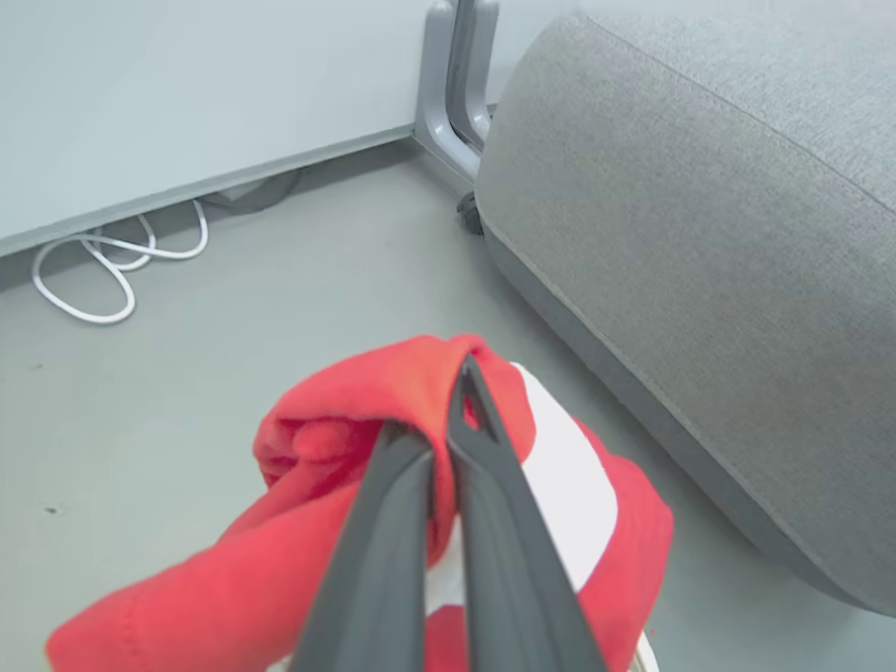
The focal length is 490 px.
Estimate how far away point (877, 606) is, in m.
0.350
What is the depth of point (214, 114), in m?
0.543
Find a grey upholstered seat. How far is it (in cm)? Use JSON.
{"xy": [791, 202], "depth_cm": 30.9}
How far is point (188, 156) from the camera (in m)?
0.556
